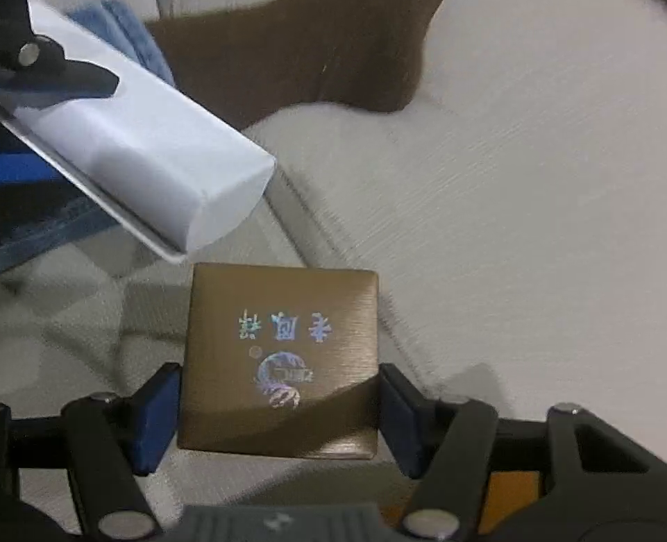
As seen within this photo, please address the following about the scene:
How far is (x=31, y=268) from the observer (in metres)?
0.253

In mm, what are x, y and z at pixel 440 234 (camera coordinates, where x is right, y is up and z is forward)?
(62, 21, 299)

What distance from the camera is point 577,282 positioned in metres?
0.299

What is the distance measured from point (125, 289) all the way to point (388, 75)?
20.9 centimetres

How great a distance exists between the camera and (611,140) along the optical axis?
0.347 m

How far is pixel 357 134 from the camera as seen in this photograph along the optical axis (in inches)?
12.56

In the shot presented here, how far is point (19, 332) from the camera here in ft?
0.789

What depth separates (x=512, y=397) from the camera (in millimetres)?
268

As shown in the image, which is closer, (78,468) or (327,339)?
(78,468)

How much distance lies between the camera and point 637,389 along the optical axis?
0.912ft

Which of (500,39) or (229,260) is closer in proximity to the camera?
(229,260)

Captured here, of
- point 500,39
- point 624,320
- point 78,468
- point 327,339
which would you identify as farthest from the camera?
point 500,39

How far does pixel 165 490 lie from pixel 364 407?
153 mm

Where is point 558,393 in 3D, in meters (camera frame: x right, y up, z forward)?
(0.129, -0.070, 0.272)

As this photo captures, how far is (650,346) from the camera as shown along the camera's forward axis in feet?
0.950

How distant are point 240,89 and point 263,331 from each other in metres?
0.212

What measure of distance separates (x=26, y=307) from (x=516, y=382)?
0.887 feet

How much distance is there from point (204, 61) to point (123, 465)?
0.844ft

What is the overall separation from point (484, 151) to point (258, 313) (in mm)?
245

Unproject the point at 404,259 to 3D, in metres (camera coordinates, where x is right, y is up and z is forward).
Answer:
(0.040, 0.006, 0.290)

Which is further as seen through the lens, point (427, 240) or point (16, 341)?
point (427, 240)

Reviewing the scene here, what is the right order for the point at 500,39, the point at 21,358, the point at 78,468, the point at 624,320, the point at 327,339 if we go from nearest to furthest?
the point at 78,468 → the point at 327,339 → the point at 21,358 → the point at 624,320 → the point at 500,39

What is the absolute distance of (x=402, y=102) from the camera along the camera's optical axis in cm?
32.9
